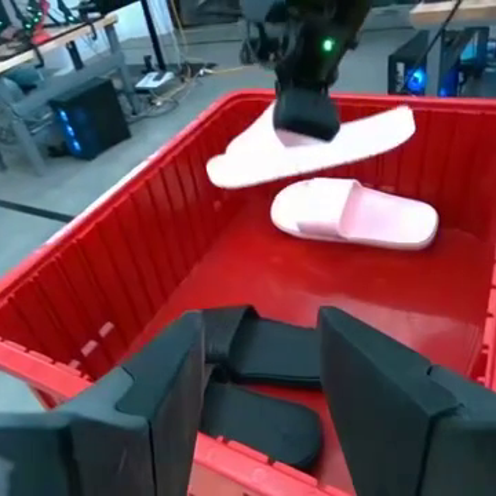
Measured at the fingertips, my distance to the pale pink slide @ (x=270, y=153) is 16.6 inches.
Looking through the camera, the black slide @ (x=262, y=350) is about 21.1 inches away.
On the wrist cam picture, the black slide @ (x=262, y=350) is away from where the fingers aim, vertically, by 9.4 inches down.
